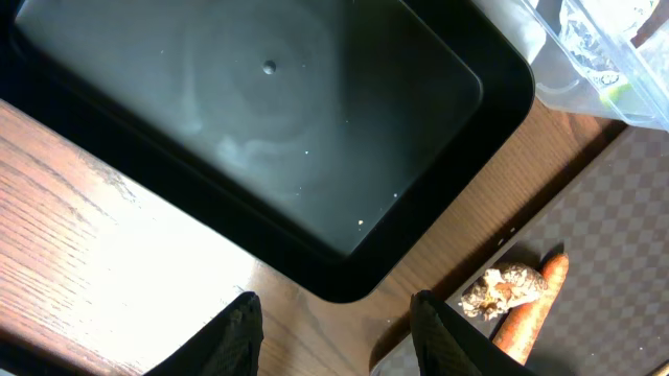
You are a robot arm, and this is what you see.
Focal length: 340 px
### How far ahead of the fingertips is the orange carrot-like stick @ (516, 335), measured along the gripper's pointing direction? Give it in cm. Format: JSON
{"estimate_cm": 12.3}

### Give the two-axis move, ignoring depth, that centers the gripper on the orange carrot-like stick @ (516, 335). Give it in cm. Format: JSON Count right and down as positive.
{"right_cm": 14.7, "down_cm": 15.6}

